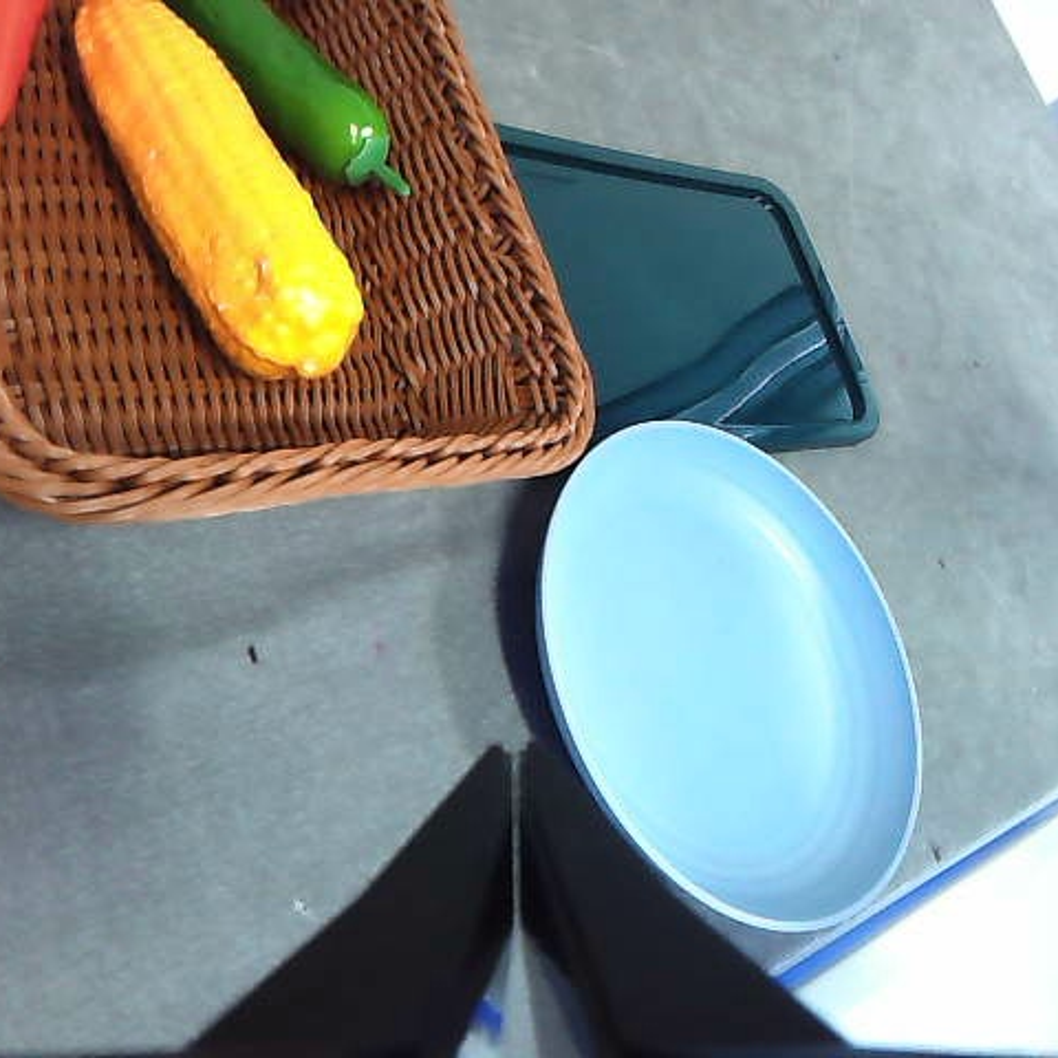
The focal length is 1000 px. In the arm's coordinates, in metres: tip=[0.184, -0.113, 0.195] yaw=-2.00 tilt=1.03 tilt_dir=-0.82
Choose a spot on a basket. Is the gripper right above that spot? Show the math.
Basket: at (38, 452)
Going straight down, the gripper lands at: (140, 972)
Gap right in the image: about -0.059 m
Gap up in the image: about 0.094 m
Image right, in the arm's axes = (cos(yaw), sin(yaw)) = (cos(-2.00), sin(-2.00)) = (-0.416, -0.909)
Image up, in the arm's axes = (-sin(yaw), cos(yaw)) = (0.909, -0.416)
Move = gap right * image right + gap up * image up = -0.059 * (-0.416, -0.909) + 0.094 * (0.909, -0.416) = (0.110, 0.015) m
New position = tip + move = (0.184, -0.113) + (0.110, 0.015) = (0.294, -0.098) m
Distance to move = sqrt(0.110^2 + 0.015^2) = 0.111 m
Lined up (within 0.02 m)? 0.111 >= 0.02, so no
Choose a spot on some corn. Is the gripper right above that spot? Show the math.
Corn: at (221, 190)
Going straight down, the gripper lands at: (140, 972)
Gap right in the image: about -0.033 m, ignoring height (the point only appears right of the landing spot because of the viewpoint)
Gap up in the image: about 0.199 m
Image right, in the arm's axes = (cos(yaw), sin(yaw)) = (cos(-2.00), sin(-2.00)) = (-0.416, -0.909)
Image up, in the arm's axes = (-sin(yaw), cos(yaw)) = (0.909, -0.416)
Move = gap right * image right + gap up * image up = -0.033 * (-0.416, -0.909) + 0.199 * (0.909, -0.416) = (0.195, -0.053) m
New position = tip + move = (0.184, -0.113) + (0.195, -0.053) = (0.379, -0.166) m
Distance to move = sqrt(0.195^2 + (-0.053)^2) = 0.202 m
Lined up (within 0.02 m)? 0.202 >= 0.02, so no
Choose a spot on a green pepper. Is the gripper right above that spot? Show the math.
Green pepper: at (292, 87)
Going straight down, the gripper lands at: (140, 972)
Gap right in the image: about -0.016 m, ignoring height (the point only appears right of the landing spot because of the viewpoint)
Gap up in the image: about 0.274 m
Image right, in the arm's axes = (cos(yaw), sin(yaw)) = (cos(-2.00), sin(-2.00)) = (-0.416, -0.909)
Image up, in the arm's axes = (-sin(yaw), cos(yaw)) = (0.909, -0.416)
Move = gap right * image right + gap up * image up = -0.016 * (-0.416, -0.909) + 0.274 * (0.909, -0.416) = (0.256, -0.099) m
New position = tip + move = (0.184, -0.113) + (0.256, -0.099) = (0.440, -0.212) m
Distance to move = sqrt(0.256^2 + (-0.099)^2) = 0.274 m
Lined up (within 0.02 m)? 0.274 >= 0.02, so no
